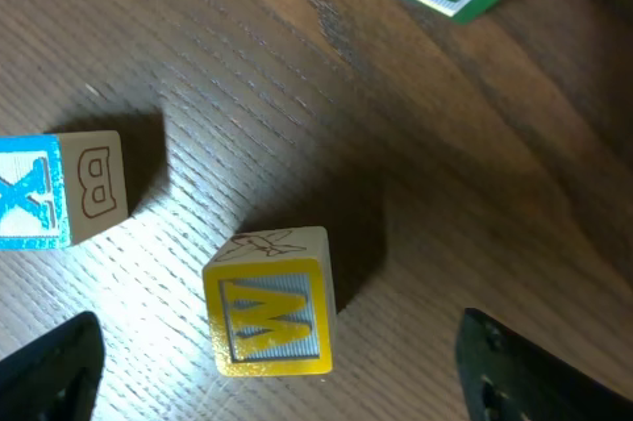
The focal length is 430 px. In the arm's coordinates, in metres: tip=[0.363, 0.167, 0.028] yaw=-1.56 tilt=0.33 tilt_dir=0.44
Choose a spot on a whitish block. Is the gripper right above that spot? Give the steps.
Whitish block: at (42, 180)
Going straight down, the gripper lands at: (275, 329)
Offset right in the image ≈ -0.061 m
Offset up in the image ≈ 0.035 m
Image right, in the arm's axes = (cos(yaw), sin(yaw)) = (cos(-1.56), sin(-1.56)) = (0.011, -1.000)
Image up, in the arm's axes = (-sin(yaw), cos(yaw)) = (1.000, 0.011)
Move = offset right × image right + offset up × image up = -0.061 × (0.011, -1.000) + 0.035 × (1.000, 0.011) = (0.034, 0.061) m
Target = tip + move = (0.363, 0.167) + (0.034, 0.061) = (0.397, 0.228) m
Length of the move = √(0.034² + 0.061²) = 0.070 m
Lined up (within 0.02 m)? 0.070 ≥ 0.02, so no
